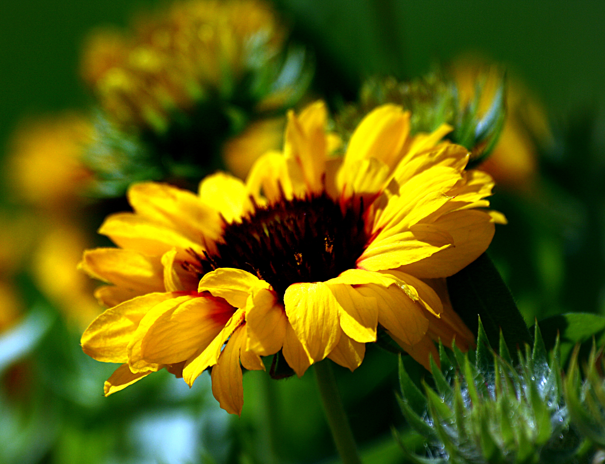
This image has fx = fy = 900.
The flower disc florets has a depth from the camera of 18 cm.
A ruler laid along the flower disc florets would read about 3 cm.
Relative to the camera, the green leaf at x=487, y=304 sits at a depth of 16 cm.
